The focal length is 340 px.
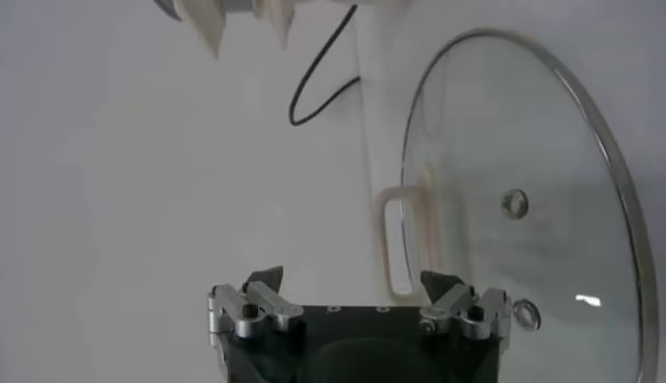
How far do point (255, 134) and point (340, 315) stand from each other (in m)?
0.446

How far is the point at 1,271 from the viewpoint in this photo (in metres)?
0.516

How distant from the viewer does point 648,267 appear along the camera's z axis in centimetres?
12.4

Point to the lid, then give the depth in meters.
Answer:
(519,156), 0.182 meters

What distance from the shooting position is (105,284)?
53.0cm

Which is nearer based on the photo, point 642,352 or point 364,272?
point 642,352

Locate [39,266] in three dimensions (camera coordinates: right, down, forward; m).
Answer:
(-0.455, 0.114, 0.521)

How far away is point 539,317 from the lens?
0.594 ft

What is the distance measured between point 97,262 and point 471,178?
0.564m

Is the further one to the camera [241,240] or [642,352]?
[241,240]

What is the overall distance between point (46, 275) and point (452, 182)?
61.3cm

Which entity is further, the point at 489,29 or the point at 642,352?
the point at 489,29

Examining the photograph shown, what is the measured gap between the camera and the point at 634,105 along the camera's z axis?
125 millimetres

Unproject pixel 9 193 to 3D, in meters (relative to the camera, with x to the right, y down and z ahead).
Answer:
(-0.499, 0.000, 0.520)

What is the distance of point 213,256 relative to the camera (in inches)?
21.49

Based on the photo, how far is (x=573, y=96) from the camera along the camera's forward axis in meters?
0.146

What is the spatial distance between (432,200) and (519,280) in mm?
70

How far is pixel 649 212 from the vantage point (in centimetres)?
12.3
